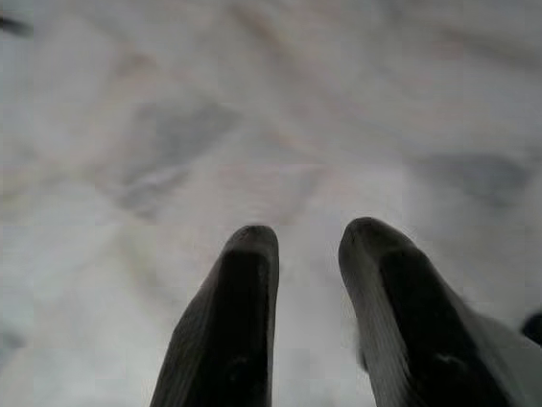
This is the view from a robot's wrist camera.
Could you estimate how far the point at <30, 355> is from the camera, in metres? 0.837 metres
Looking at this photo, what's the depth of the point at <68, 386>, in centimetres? 82.1 centimetres
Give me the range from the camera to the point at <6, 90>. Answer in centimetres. 86.9 centimetres
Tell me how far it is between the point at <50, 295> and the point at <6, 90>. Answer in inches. 17.9 inches
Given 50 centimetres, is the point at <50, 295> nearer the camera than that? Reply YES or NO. NO
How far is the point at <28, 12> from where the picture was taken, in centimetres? 87.2 centimetres
